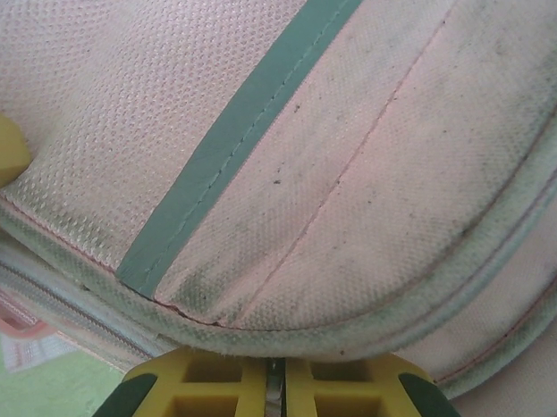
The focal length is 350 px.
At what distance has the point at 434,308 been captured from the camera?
0.064 meters

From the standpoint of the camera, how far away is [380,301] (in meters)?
0.066

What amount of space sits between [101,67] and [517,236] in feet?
0.314

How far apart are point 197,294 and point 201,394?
19 millimetres

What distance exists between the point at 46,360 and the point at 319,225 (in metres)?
0.220

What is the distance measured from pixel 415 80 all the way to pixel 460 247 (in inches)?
1.43

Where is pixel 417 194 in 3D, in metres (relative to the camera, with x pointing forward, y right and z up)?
(0.071, 0.028, 0.003)

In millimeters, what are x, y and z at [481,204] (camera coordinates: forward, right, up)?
(67, 39, 1)

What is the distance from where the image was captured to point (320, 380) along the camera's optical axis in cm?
6.9

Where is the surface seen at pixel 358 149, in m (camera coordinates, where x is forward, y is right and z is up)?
(0.074, 0.017, 0.012)

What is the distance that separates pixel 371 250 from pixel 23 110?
85mm

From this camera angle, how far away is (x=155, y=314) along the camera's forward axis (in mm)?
69

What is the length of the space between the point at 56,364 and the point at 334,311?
212mm

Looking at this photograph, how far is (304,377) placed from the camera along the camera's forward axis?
2.47 inches

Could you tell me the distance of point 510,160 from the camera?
0.067m

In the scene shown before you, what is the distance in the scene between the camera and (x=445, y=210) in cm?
6.8

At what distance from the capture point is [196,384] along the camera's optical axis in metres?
0.061

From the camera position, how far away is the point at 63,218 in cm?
7.4
